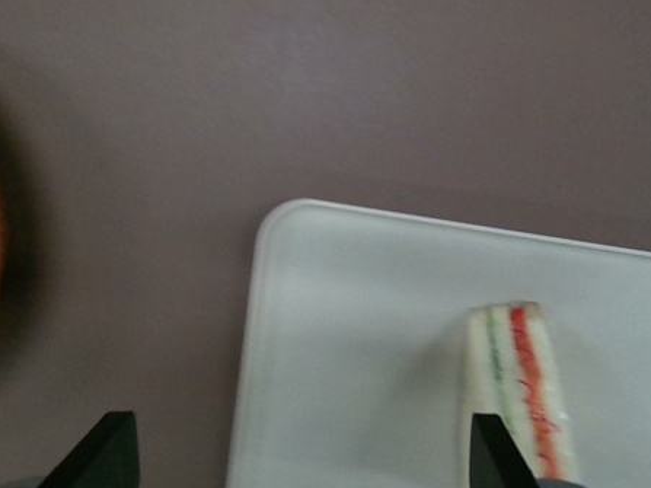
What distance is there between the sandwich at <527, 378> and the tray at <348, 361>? 121 mm
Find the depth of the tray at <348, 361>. 399 mm
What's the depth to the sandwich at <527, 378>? 351 mm
